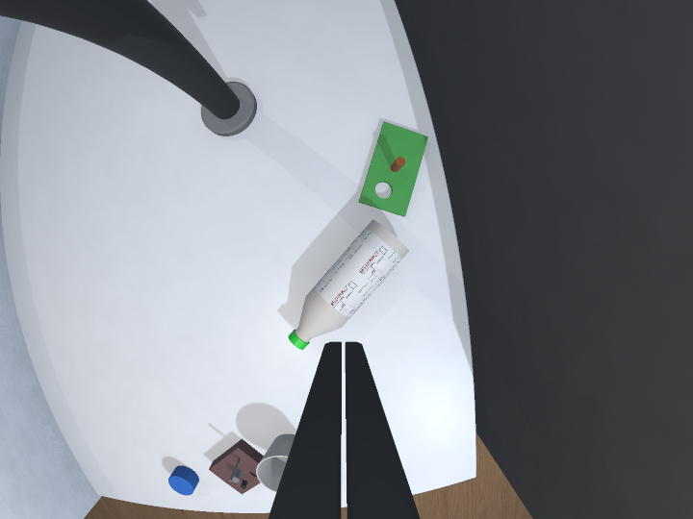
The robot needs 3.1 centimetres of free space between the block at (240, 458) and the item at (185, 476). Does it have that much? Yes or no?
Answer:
yes
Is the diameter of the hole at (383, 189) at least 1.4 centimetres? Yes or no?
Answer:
yes
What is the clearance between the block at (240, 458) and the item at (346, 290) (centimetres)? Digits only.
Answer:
24.0
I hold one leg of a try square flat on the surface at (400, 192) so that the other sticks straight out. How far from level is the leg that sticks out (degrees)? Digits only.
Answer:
90
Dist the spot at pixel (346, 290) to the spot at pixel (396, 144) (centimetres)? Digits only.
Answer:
22.8
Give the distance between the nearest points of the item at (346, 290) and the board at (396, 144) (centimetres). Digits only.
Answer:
2.3
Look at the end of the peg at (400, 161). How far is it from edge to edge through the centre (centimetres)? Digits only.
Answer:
1.3
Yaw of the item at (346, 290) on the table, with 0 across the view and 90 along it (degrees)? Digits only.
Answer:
49
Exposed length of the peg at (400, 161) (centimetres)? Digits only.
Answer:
4.6
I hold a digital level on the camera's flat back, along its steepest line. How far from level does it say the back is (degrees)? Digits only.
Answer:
5
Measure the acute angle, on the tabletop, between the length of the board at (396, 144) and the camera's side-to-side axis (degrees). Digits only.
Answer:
73
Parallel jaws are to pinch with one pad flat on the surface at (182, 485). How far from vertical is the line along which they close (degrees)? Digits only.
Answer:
1
